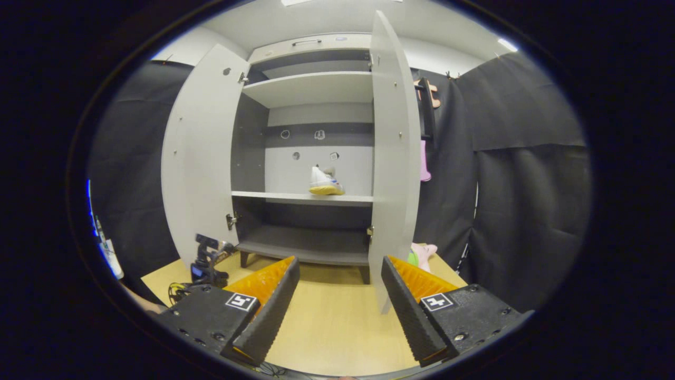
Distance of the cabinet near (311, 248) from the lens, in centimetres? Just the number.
51.7

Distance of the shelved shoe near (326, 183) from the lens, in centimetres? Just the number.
42.9

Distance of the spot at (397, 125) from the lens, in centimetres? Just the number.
22.5

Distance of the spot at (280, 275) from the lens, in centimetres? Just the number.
11.0

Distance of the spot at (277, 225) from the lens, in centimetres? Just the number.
71.9

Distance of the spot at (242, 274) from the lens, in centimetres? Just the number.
46.5

